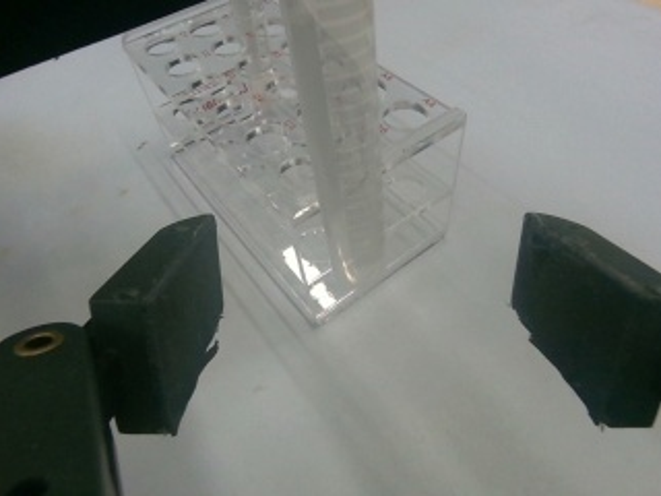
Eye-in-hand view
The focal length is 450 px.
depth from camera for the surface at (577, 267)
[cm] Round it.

8 centimeters

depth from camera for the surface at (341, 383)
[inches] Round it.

7 inches

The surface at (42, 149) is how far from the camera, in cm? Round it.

28 centimeters

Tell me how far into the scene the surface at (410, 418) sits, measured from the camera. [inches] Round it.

7 inches

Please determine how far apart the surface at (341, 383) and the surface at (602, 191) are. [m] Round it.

0.17 meters

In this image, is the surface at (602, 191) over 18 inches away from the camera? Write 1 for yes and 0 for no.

0

